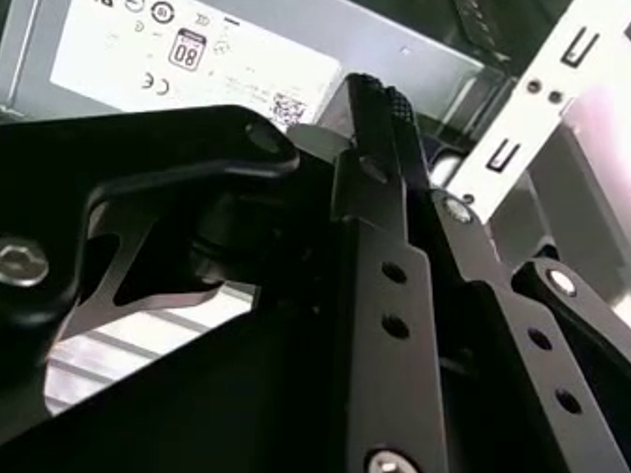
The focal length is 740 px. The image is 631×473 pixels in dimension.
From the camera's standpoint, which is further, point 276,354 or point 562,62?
point 562,62

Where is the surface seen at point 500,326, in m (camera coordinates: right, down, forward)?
(0.023, 0.011, 0.094)

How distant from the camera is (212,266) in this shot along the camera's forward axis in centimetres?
11.3

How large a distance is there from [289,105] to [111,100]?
0.054 metres

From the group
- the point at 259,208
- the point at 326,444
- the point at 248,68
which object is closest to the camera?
the point at 326,444

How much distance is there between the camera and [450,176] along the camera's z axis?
22.0 cm

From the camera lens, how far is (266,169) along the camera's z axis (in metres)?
0.113

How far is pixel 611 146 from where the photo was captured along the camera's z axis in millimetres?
397

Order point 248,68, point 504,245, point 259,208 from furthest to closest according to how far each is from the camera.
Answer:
point 504,245
point 248,68
point 259,208

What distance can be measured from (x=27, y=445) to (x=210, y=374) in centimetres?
2.1

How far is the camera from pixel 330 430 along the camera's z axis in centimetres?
6.7

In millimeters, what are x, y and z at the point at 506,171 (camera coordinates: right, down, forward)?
(56, -19, 216)

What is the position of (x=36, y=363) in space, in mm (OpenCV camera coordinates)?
(-27, 12, 74)

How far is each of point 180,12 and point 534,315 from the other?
0.146 metres

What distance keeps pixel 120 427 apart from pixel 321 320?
28mm

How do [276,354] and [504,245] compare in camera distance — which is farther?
[504,245]

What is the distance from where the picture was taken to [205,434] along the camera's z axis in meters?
0.072

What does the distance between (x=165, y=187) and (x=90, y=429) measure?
3.8 cm

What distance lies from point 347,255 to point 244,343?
17 millimetres

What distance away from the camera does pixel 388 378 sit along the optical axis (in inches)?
2.95

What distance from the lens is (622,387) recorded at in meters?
0.102

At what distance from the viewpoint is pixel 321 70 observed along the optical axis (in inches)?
8.45
